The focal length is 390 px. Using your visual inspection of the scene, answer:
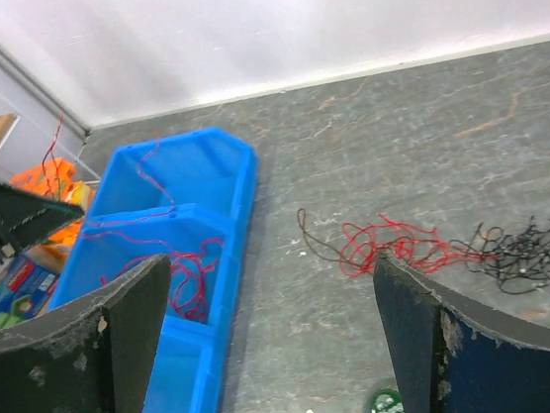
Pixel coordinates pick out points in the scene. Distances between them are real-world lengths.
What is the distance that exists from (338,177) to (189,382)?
14.15 inches

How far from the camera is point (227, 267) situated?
1.694ft

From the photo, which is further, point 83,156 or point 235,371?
point 83,156

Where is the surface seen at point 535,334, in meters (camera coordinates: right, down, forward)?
(0.051, 0.025, 0.075)

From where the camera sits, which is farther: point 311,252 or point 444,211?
point 311,252

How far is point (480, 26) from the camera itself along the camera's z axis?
617mm

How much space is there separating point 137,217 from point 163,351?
0.186m

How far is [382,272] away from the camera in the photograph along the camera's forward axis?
141 millimetres

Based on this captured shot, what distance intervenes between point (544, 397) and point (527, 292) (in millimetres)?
431

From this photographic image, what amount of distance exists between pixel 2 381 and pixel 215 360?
43.1cm

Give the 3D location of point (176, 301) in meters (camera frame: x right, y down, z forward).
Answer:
(-0.148, 0.143, 0.577)

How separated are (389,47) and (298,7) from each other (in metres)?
0.170

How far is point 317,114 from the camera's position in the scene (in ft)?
2.255

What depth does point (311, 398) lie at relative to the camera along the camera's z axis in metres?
0.437

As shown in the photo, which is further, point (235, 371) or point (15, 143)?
point (15, 143)

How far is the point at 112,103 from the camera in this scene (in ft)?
3.008

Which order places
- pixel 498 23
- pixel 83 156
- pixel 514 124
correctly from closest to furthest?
pixel 514 124, pixel 498 23, pixel 83 156

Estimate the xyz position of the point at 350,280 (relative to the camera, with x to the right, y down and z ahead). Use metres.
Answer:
(0.098, 0.096, 0.496)

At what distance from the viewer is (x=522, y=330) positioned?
0.077m

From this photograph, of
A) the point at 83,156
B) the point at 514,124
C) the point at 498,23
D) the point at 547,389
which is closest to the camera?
the point at 547,389

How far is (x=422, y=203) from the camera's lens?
1.697 feet

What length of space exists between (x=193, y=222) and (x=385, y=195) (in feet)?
0.881

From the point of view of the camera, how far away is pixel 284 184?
0.627 meters
